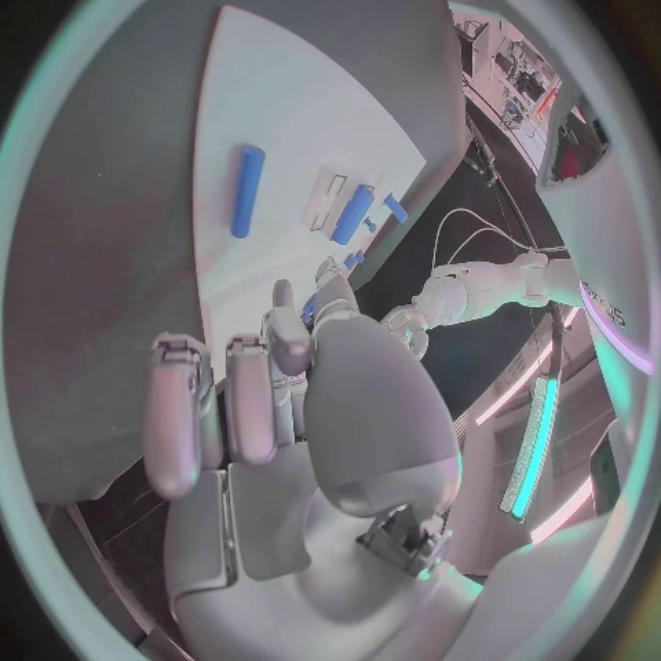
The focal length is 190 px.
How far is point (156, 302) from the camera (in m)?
0.110
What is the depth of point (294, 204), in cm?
15.2
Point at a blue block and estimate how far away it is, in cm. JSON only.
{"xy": [353, 212], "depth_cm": 18.3}
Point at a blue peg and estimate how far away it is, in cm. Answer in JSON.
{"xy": [248, 187], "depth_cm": 9.2}
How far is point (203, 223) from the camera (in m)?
0.100
